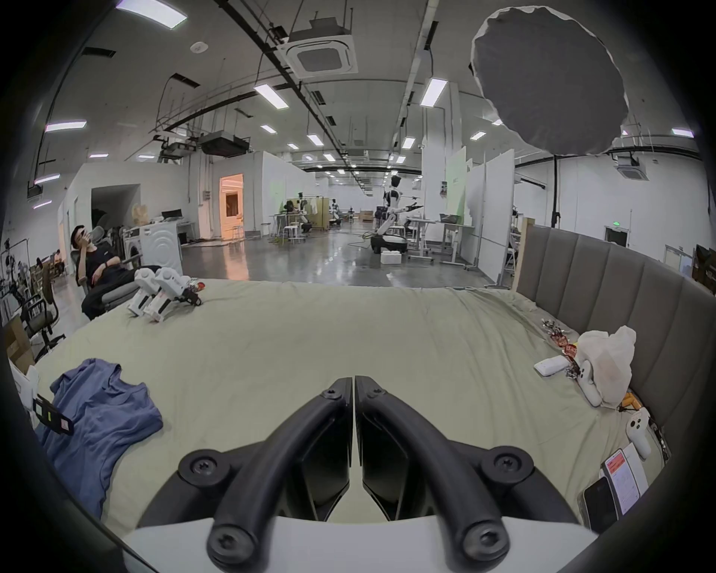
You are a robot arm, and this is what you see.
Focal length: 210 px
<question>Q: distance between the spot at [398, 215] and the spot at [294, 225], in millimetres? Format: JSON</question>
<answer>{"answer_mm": 2665}</answer>
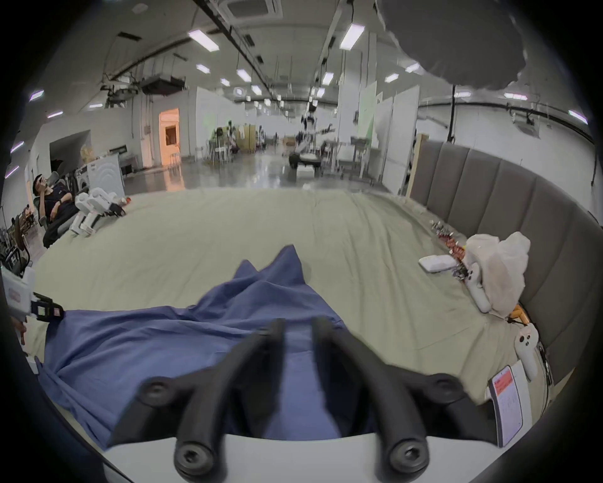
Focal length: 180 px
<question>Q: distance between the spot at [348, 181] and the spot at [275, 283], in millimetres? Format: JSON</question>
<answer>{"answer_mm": 3243}</answer>
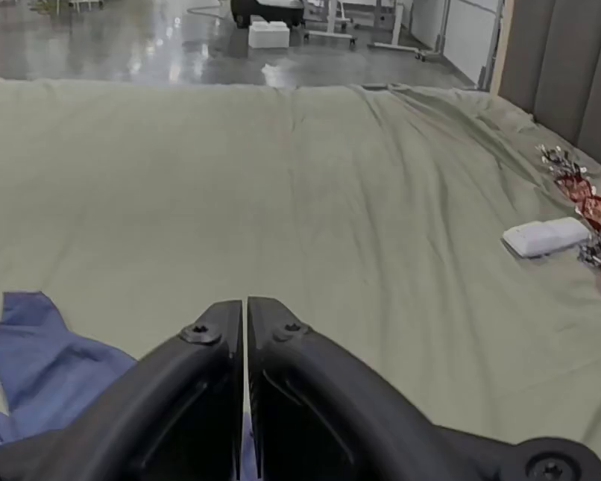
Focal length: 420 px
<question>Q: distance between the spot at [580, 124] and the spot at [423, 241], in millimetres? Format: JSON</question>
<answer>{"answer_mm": 490}</answer>
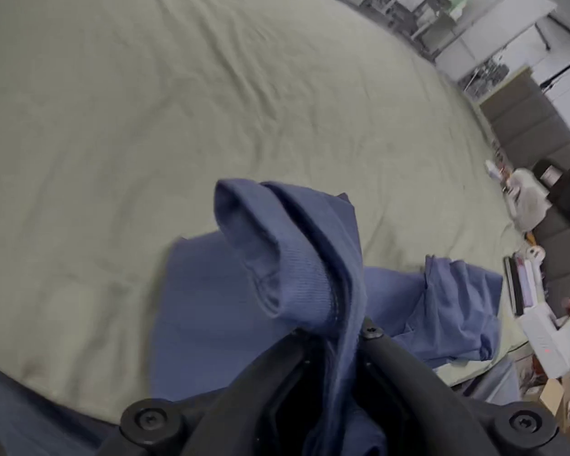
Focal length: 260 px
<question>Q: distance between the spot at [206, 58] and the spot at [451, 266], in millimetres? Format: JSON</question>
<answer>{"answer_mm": 437}</answer>
